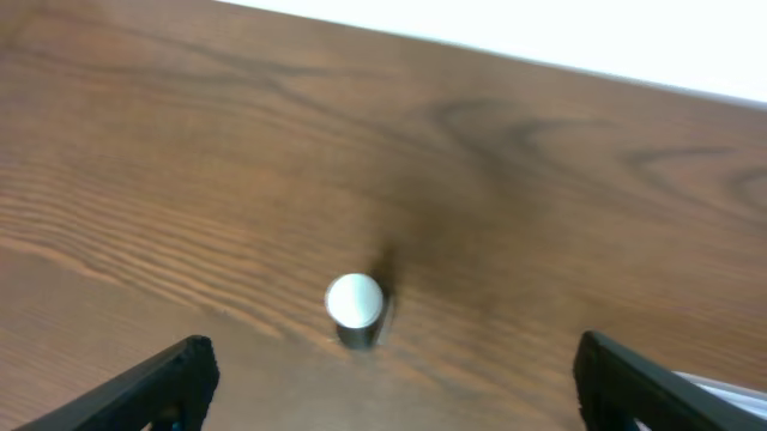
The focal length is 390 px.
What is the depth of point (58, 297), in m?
0.35
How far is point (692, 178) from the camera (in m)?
0.36
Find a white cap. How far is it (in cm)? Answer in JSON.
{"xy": [355, 295], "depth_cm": 22.4}
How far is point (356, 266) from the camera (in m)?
0.34
